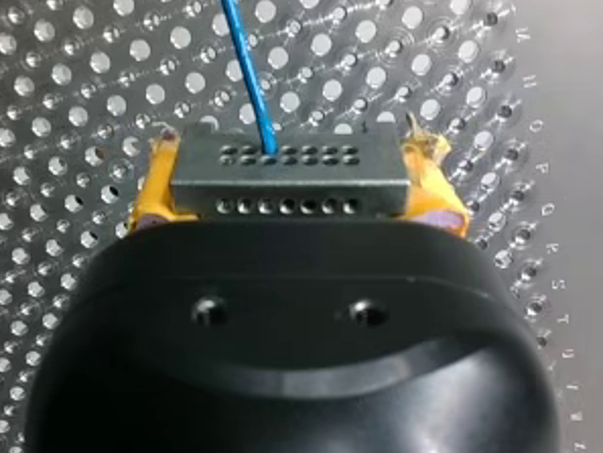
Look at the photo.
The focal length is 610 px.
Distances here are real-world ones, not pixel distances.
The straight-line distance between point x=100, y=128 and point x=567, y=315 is 25 cm.
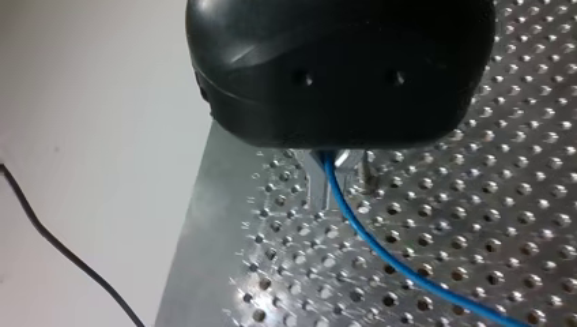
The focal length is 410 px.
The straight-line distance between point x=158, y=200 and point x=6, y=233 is 14 cm.
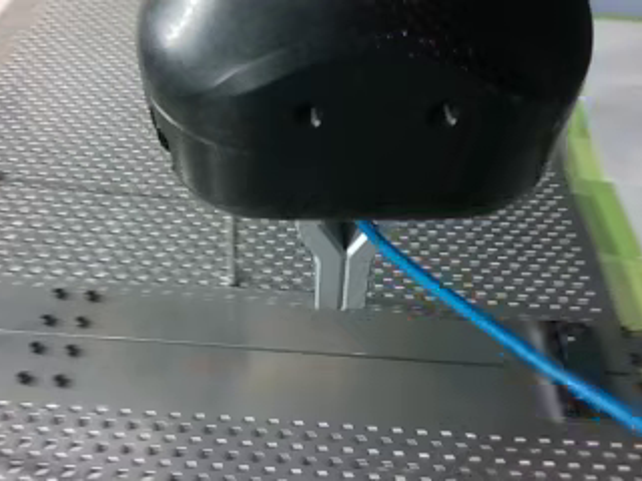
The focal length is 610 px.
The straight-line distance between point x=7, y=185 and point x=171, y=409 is 34 cm.
